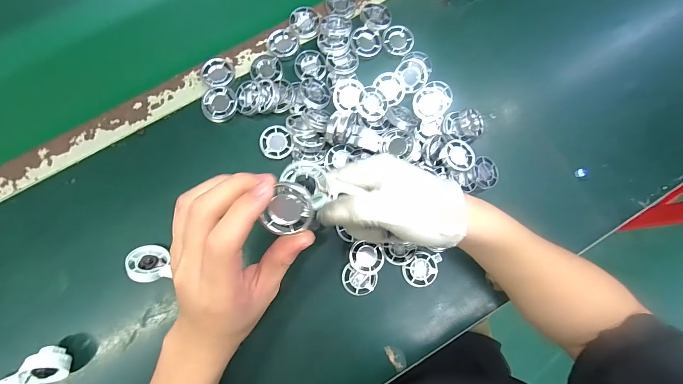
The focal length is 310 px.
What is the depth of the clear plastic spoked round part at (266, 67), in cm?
38.1
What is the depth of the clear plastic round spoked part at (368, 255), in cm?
35.0
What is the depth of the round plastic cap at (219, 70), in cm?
37.9
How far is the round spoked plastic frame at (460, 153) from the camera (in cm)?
36.2
